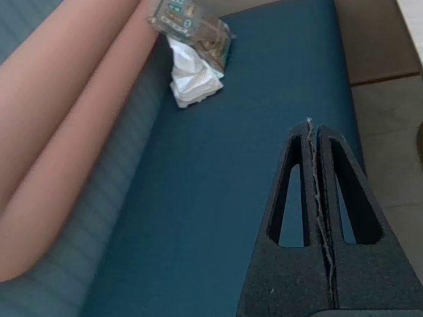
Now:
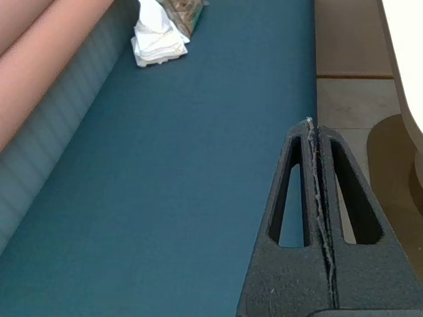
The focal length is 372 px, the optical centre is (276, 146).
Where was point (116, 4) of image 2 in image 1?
[152, 55]
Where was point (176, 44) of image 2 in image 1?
[211, 81]
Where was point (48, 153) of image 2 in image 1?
[112, 202]
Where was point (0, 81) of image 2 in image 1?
[63, 144]
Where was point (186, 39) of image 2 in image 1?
[220, 74]
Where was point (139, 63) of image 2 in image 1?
[180, 105]
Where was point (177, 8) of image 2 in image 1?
[207, 47]
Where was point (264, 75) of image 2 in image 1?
[298, 94]
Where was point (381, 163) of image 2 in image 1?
out of view
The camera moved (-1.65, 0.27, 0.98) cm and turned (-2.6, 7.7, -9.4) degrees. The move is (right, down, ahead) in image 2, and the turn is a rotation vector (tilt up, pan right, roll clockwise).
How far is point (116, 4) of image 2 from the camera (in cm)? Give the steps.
Same point in image 1: (152, 55)
Lens distortion: small
With the camera's turn undone = (152, 55) rotated by (2.6, -7.7, 9.4) degrees = (111, 7)
Disparity in x = 111 - 116 = -5 px, too small to triangulate
Estimated depth: about 104.4 cm
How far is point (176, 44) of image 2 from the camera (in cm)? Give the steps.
Same point in image 1: (211, 81)
Lens distortion: small
With the camera's turn undone = (211, 81) rotated by (2.6, -7.7, 9.4) degrees = (171, 47)
Disparity in x = 171 - 176 = -5 px, too small to triangulate
Estimated depth: about 102.7 cm
